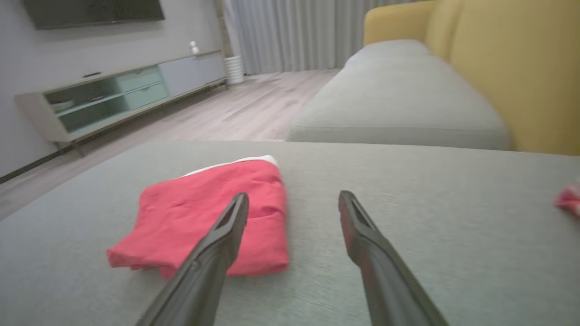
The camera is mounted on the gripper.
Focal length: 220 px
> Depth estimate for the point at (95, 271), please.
24.2 cm
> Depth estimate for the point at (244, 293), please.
19.4 cm
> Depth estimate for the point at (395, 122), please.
56.4 cm
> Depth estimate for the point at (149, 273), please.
22.7 cm
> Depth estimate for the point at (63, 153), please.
176.3 cm
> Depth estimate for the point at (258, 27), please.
349.6 cm
